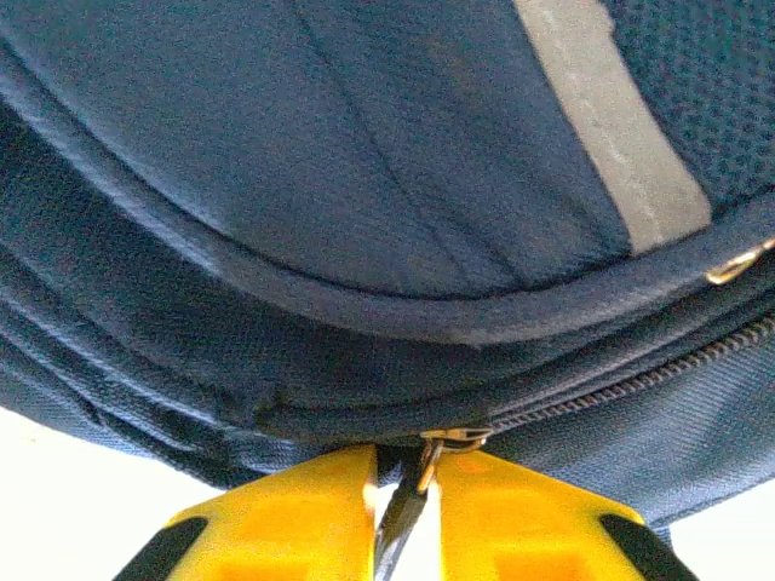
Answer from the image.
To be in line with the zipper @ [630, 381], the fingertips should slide 4 centimetres to the right.
